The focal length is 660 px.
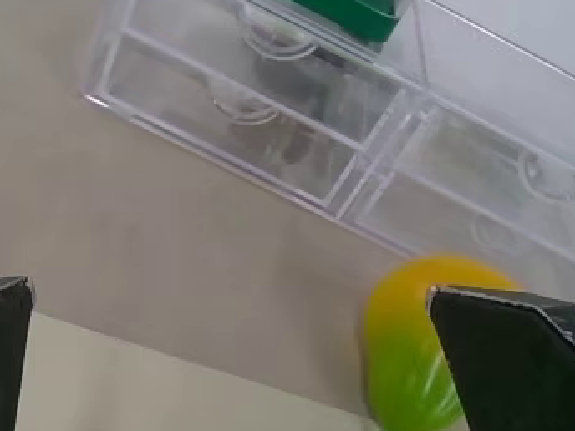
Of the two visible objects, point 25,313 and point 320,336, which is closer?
point 25,313

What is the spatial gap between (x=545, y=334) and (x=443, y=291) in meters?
0.027

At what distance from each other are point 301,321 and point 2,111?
17.3 centimetres

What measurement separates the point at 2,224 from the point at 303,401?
136mm

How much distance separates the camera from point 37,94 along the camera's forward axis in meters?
0.331

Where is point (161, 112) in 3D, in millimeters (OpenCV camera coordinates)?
(-68, -55, 351)

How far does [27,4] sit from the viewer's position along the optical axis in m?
0.402

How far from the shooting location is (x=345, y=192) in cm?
36.5

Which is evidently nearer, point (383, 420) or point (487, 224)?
point (383, 420)

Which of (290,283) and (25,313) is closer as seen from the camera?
(25,313)

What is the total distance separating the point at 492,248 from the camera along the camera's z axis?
0.369m

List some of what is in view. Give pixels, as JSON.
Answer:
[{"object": "clear drawer box", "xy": [331, 101]}]

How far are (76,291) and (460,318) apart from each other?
17.6 centimetres

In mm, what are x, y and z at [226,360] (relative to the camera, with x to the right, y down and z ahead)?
(-24, 56, 251)

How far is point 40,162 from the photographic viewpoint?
0.950ft

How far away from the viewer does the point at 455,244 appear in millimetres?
373

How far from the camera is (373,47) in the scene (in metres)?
0.342

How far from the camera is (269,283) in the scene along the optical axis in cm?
30.4
